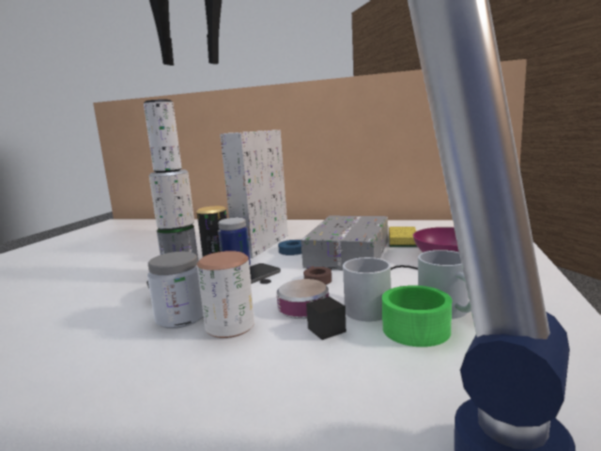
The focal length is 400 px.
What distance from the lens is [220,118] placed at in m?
1.318

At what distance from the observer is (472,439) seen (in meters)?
0.322

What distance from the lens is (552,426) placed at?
1.083 feet

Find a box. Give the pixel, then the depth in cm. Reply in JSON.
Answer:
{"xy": [256, 185], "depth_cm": 93.6}

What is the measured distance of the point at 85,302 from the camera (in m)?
0.741

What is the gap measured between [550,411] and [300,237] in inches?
32.87

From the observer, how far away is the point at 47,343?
23.47 inches

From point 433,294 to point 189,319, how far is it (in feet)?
1.202

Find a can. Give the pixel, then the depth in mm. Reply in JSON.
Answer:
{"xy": [162, 135], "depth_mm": 748}

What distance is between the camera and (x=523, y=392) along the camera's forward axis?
0.937 ft

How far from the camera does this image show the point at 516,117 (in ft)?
3.537

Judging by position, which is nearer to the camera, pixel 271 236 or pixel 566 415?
pixel 566 415

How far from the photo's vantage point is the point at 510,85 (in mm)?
1064

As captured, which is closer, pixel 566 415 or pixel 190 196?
pixel 566 415

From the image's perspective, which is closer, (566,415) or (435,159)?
(566,415)

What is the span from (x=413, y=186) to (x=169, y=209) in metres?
0.732

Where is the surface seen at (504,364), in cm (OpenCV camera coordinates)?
(14.7, 10.0, 28.9)

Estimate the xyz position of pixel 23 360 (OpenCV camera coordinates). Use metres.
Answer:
(-0.381, 0.186, 0.553)

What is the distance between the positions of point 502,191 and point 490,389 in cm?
14.7
